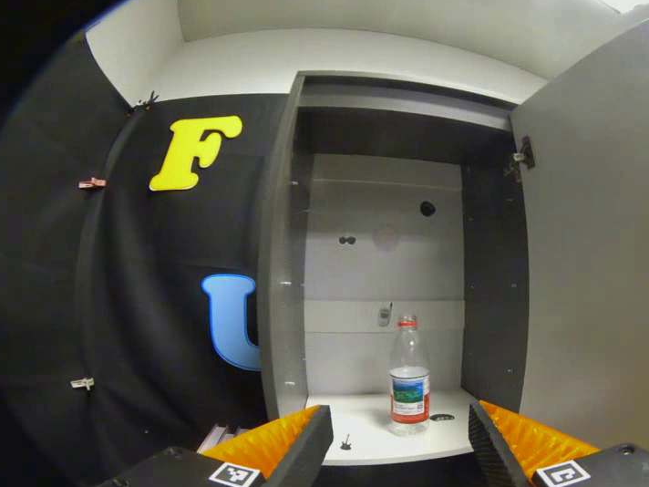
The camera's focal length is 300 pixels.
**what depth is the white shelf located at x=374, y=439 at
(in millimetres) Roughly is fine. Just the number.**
358

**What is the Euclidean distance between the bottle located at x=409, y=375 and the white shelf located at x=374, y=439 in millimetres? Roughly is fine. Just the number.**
146

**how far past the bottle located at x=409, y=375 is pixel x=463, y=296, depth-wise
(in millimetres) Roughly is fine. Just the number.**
227

